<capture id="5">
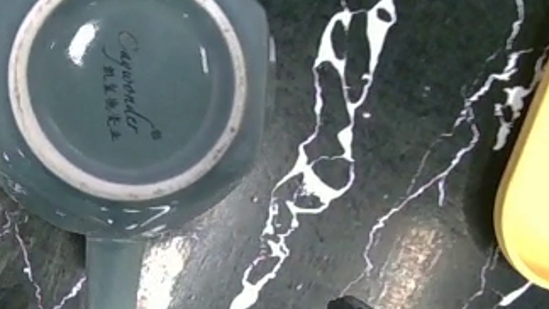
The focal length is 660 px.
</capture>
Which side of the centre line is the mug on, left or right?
Left.
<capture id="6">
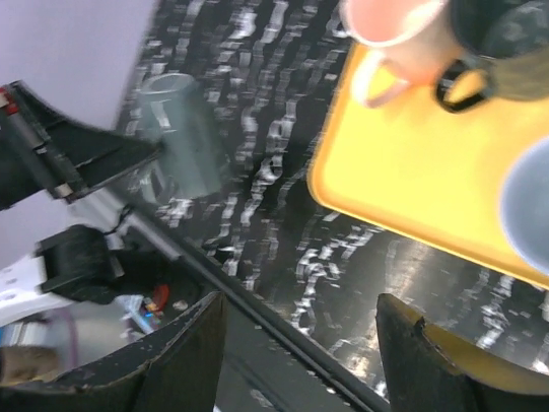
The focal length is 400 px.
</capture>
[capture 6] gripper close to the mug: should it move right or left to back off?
Left.
